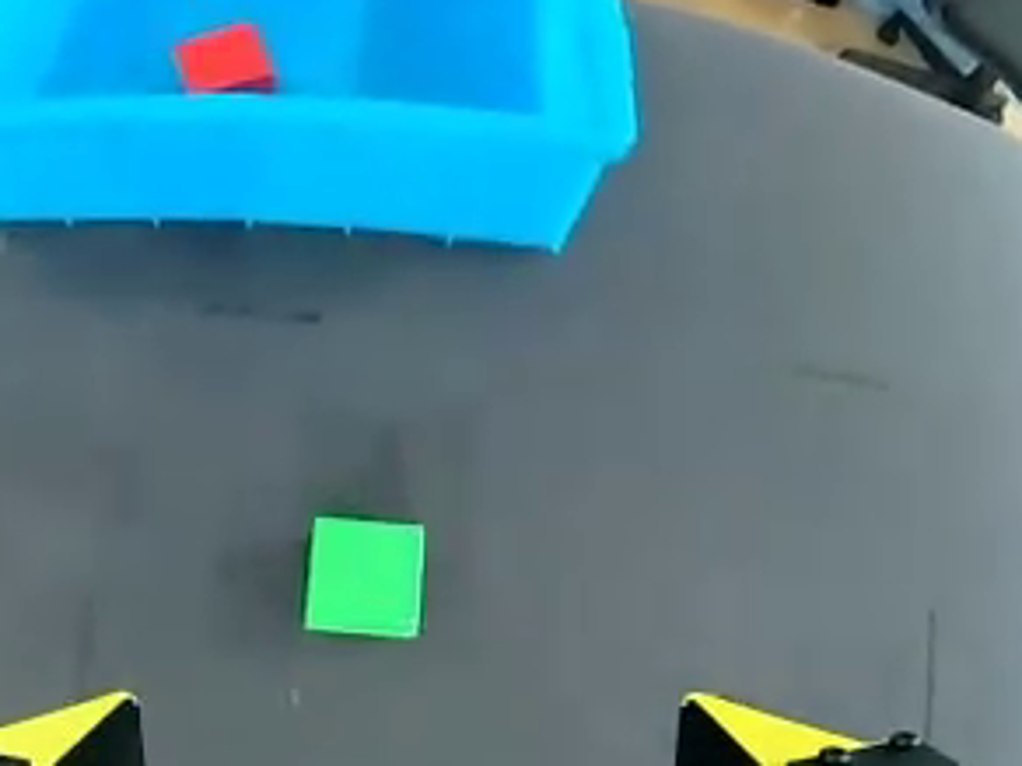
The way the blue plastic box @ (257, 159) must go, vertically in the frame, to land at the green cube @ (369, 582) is down.
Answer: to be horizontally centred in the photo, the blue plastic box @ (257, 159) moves right.
